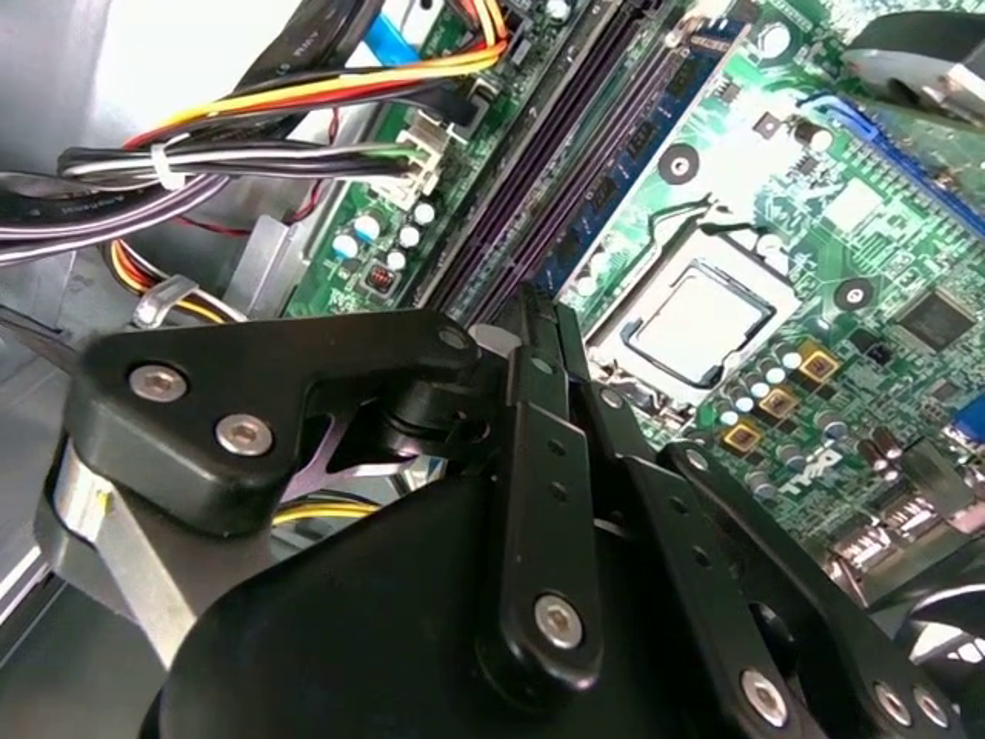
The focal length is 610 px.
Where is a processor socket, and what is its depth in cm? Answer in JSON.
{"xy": [705, 304], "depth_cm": 19.7}
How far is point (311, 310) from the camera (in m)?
0.212
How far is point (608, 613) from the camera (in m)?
0.079
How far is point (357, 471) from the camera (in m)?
0.110
